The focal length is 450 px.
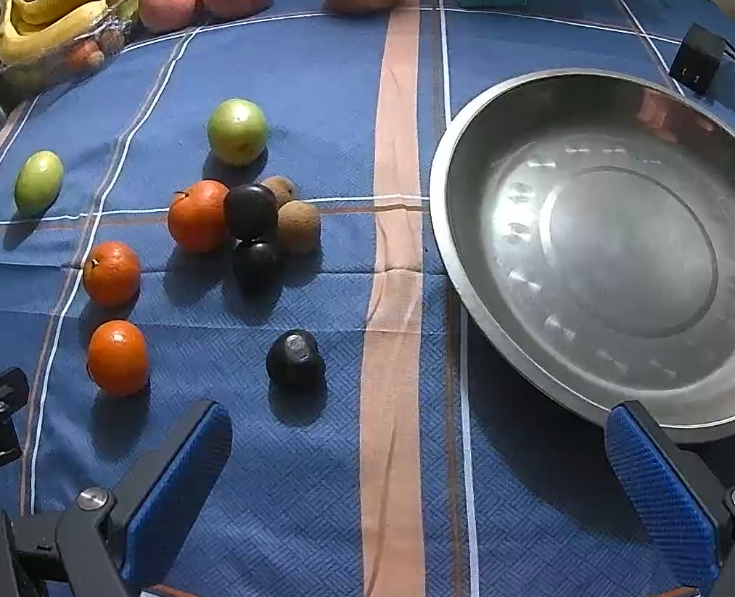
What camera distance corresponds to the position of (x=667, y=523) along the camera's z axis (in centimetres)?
6.6

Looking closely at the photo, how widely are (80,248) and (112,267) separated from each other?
7.2 centimetres

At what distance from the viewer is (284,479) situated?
0.182 metres

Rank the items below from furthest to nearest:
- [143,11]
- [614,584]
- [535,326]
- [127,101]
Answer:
[143,11]
[127,101]
[535,326]
[614,584]

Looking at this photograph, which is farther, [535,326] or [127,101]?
[127,101]

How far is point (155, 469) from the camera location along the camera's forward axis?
79 millimetres

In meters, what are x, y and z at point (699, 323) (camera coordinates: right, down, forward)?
(0.176, 0.016, 0.189)

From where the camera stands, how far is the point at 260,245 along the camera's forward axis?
21.3cm

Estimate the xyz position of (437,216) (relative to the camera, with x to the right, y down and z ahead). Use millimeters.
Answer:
(31, -37, 196)

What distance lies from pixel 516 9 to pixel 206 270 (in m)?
0.347

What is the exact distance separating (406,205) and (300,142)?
0.277 ft

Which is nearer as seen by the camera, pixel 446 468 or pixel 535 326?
pixel 446 468

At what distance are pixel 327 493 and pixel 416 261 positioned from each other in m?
0.119

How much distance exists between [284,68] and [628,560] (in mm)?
378

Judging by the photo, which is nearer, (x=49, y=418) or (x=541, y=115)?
(x=49, y=418)

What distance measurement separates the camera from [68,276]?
24.5 centimetres

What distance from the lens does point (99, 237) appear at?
255 mm

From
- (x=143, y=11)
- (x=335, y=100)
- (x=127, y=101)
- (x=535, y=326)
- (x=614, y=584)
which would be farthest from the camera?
(x=143, y=11)

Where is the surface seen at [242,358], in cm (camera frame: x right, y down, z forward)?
(-6.1, 2.9, 20.9)

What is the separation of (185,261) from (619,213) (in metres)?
0.251

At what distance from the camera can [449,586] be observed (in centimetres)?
15.4

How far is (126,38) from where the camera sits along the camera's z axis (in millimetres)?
367

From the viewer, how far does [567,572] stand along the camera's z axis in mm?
148
